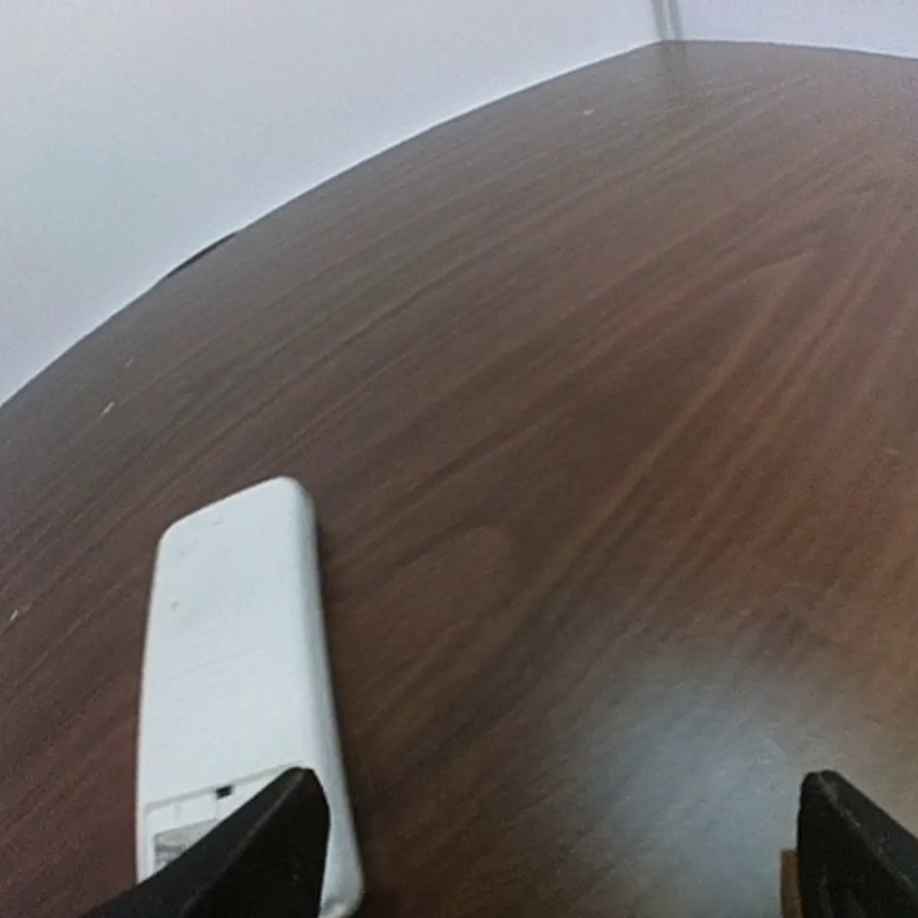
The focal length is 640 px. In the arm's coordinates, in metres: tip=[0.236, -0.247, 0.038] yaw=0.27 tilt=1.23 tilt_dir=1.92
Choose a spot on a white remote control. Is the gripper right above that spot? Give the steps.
White remote control: pixel (238, 693)
Spot straight below the gripper: (593, 851)
Gap right in the image ≈ -0.083 m
Gap up in the image ≈ 0.031 m
Image right, in the arm's axes = (cos(yaw), sin(yaw)) = (cos(0.27), sin(0.27)) = (0.964, 0.267)
Image up, in the arm's axes = (-sin(yaw), cos(yaw)) = (-0.267, 0.964)
Move = gap right × image right + gap up × image up = -0.083 × (0.964, 0.267) + 0.031 × (-0.267, 0.964) = (-0.088, 0.008) m
New position = tip + move = (0.236, -0.247) + (-0.088, 0.008) = (0.148, -0.239) m
Distance to move = √((-0.088)² + 0.008²) = 0.088 m
Lined up (within 0.02 m)? 0.088 ≥ 0.02, so no
